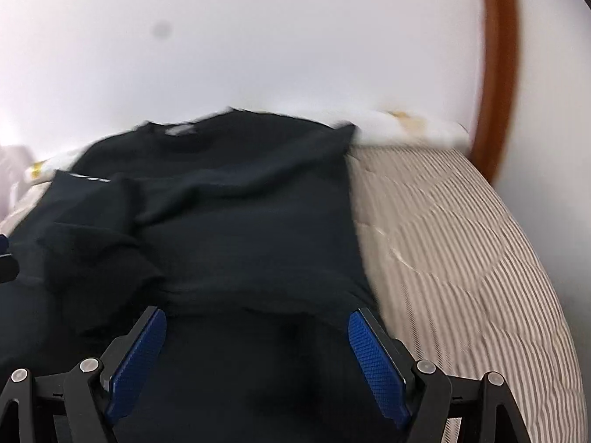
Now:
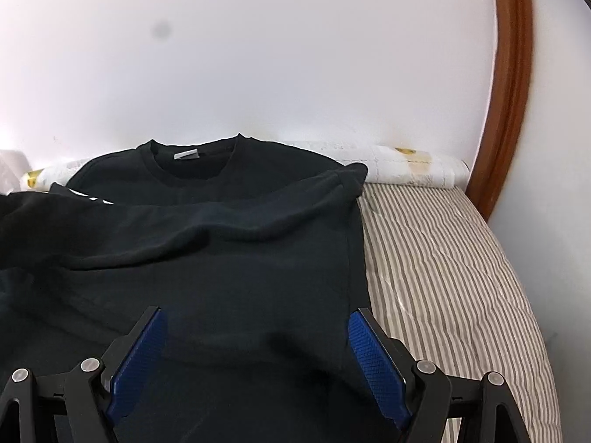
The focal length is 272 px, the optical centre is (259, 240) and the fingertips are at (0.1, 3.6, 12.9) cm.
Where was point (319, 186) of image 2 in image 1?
[310, 145]
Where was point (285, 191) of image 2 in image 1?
[276, 153]
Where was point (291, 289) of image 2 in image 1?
[282, 239]
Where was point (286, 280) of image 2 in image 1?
[277, 231]
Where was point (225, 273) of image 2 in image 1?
[217, 229]
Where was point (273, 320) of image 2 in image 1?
[266, 270]
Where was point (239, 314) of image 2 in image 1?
[231, 267]
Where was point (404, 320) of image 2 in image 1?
[401, 270]
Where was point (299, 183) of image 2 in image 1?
[290, 143]
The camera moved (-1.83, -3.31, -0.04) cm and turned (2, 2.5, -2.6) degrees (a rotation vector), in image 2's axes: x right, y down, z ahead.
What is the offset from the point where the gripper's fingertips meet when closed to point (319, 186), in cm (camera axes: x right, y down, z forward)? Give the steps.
Match in image 1: (310, 145)
Lens distortion: too large to triangulate
Depth by eye ≈ 28.6 cm
Right of the camera ≈ 6.5 cm
Down from the camera ≈ -5.8 cm
From the fingertips = (right, down, depth) - fingertips = (6.5, -5.8, 28.6) - (0.1, 3.6, 12.9) = (6.4, -9.4, 15.7) cm
If I closed now, would that point be between the fingertips? no
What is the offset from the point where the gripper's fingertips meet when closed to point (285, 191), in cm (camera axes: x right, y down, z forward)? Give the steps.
Match in image 1: (276, 153)
Lens distortion: too large to triangulate
Depth by eye ≈ 29.6 cm
Right of the camera = (x - centre x) · depth / focal length = (285 - 259) · 29.6 / 272 = 2.8 cm
Down from the camera = (y - centre y) · depth / focal length = (191 - 240) · 29.6 / 272 = -5.3 cm
From the fingertips = (right, down, depth) - fingertips = (2.8, -5.3, 29.6) - (0.1, 3.6, 12.9) = (2.7, -8.9, 16.7) cm
If I closed now, would that point be between the fingertips? no
